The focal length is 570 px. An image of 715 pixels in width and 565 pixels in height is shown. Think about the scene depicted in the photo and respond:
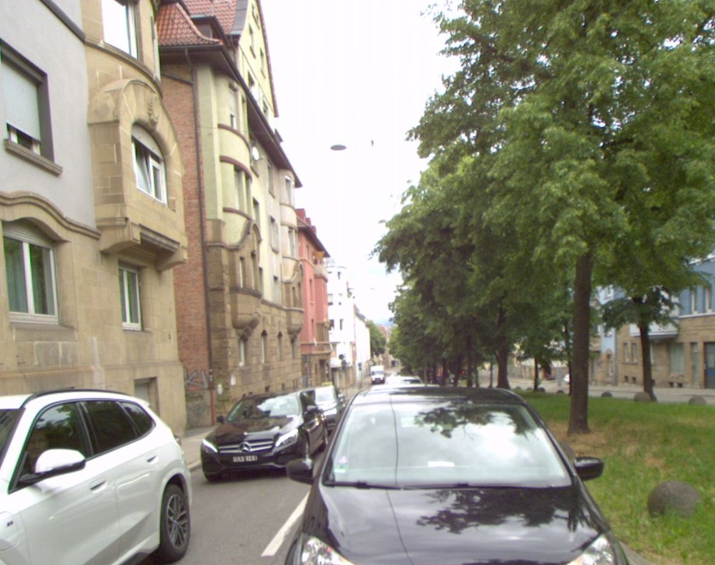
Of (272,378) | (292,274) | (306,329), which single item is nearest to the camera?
(272,378)

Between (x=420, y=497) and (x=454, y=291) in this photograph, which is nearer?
(x=420, y=497)

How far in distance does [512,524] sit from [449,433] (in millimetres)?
867

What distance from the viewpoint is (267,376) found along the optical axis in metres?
28.5

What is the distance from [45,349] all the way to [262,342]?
1715 centimetres

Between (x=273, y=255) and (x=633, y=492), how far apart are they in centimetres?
2791

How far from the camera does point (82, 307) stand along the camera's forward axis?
12.6 m

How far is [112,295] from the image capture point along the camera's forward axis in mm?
14046

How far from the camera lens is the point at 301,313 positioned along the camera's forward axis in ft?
121

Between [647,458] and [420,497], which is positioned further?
[647,458]

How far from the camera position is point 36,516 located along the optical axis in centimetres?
328

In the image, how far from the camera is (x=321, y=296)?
49.9m

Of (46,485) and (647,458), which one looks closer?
(46,485)

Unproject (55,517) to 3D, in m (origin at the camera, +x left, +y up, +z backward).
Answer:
(1.85, -1.43, -3.37)

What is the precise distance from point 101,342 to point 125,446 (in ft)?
30.2

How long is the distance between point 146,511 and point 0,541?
1.67 m

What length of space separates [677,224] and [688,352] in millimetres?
32149

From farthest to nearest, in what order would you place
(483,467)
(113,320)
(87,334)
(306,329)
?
(306,329) → (113,320) → (87,334) → (483,467)

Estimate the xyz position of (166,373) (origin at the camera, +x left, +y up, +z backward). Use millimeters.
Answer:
(5440, -2630, -16362)

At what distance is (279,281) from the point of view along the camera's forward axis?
113ft

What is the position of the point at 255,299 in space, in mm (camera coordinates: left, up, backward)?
(4366, -841, -24972)

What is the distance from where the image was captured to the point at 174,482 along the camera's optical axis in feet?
17.0

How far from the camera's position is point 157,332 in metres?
16.3
